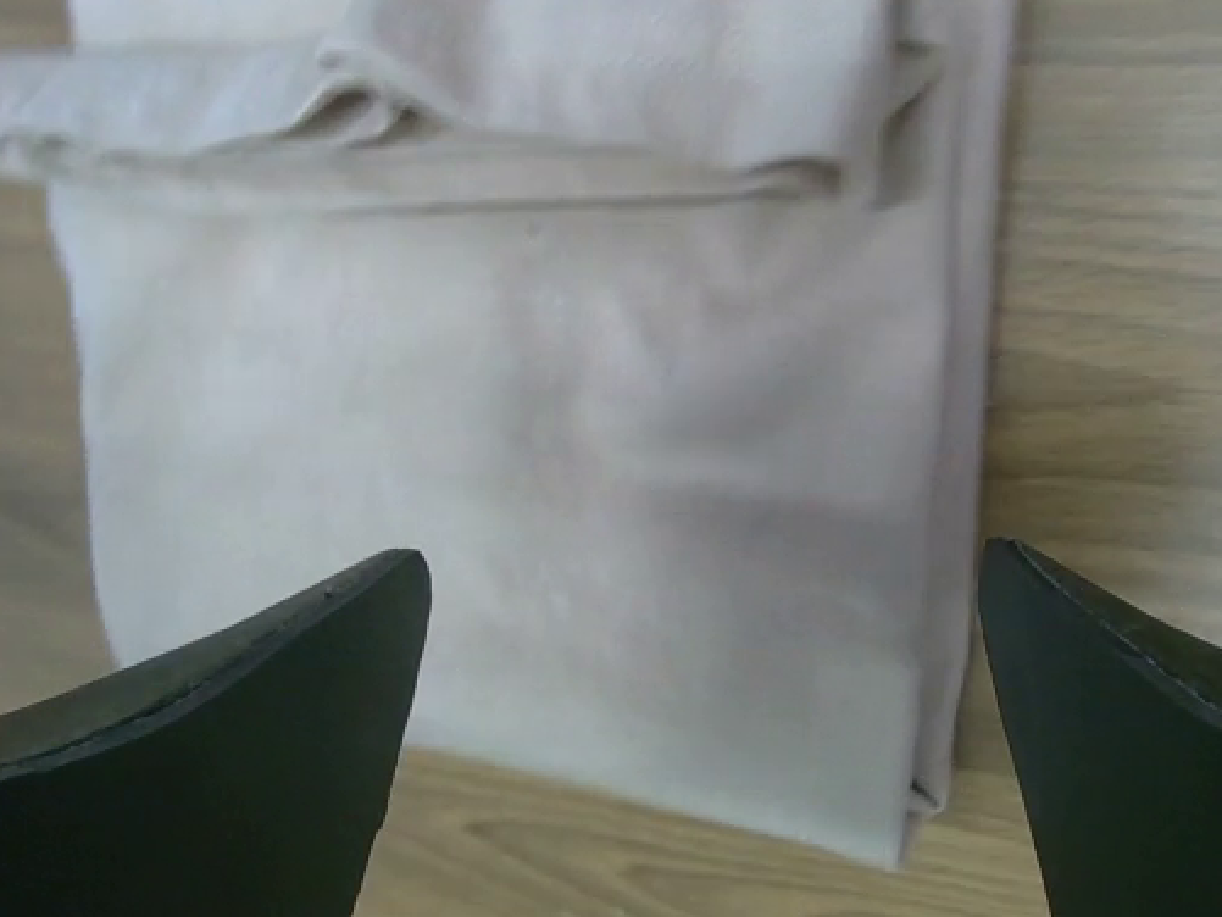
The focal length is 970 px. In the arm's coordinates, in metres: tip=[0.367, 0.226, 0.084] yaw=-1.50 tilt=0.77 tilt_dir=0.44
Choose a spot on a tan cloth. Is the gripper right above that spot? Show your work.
Tan cloth: at (520, 203)
Where the gripper would land: (796, 492)
Error right in the image: about -0.057 m
Error up in the image: about 0.060 m
Image right, in the arm's axes = (cos(yaw), sin(yaw)) = (cos(-1.50), sin(-1.50)) = (0.071, -0.997)
Image up, in the arm's axes = (-sin(yaw), cos(yaw)) = (0.997, 0.071)
Move = error right * image right + error up * image up = -0.057 * (0.071, -0.997) + 0.060 * (0.997, 0.071) = (0.056, 0.061) m
Target = tip + move = (0.367, 0.226) + (0.056, 0.061) = (0.423, 0.287) m
Length of the move = sqrt(0.056^2 + 0.061^2) = 0.083 m
Lined up (within 0.02 m)? 0.083 >= 0.02, so no
